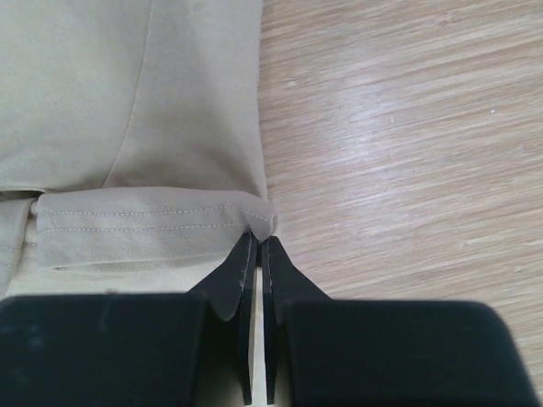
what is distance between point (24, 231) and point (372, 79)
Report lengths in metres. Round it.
0.18m

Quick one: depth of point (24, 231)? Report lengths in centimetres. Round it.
16cm

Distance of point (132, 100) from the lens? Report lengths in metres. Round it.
0.16m

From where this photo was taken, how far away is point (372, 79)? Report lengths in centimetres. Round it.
17cm

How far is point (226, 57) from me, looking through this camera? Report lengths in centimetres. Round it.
16cm

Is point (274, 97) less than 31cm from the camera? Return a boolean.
true

